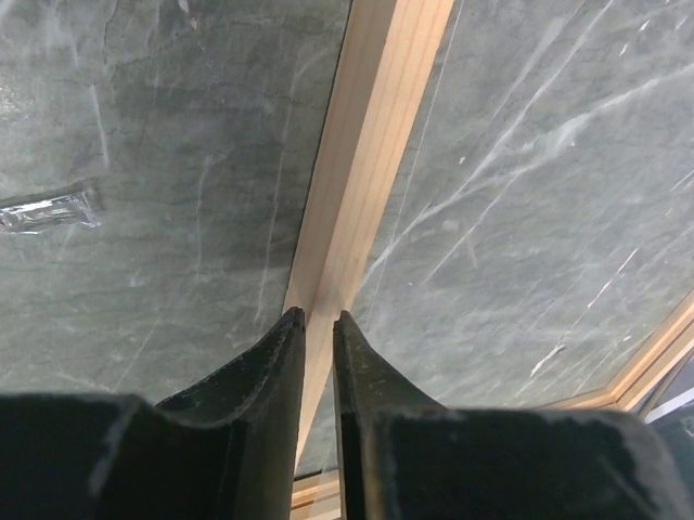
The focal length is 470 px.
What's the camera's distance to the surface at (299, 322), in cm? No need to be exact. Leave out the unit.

13

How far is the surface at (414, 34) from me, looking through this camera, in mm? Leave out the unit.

115

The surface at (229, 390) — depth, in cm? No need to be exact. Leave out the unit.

8

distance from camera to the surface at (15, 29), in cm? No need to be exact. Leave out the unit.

9

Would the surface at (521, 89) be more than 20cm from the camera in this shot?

Nope

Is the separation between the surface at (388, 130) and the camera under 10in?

Yep

